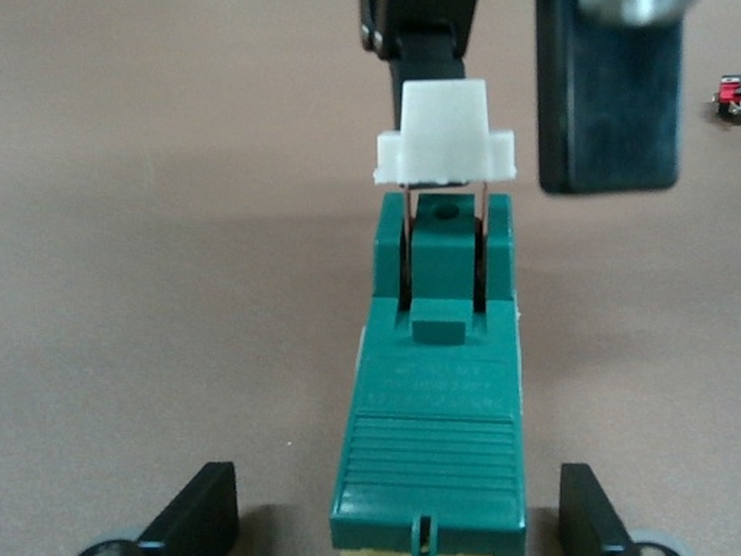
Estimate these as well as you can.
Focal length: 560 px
Reaching the load switch near (436, 410) means the fingers travel one centimetre right, three centimetres up and two centimetres back.
